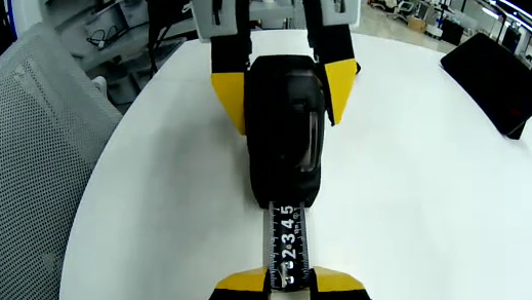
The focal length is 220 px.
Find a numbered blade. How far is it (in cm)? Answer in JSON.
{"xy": [288, 264], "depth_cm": 11.6}
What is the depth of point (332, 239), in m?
0.139
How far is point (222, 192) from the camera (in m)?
0.162
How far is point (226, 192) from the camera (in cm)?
16.2
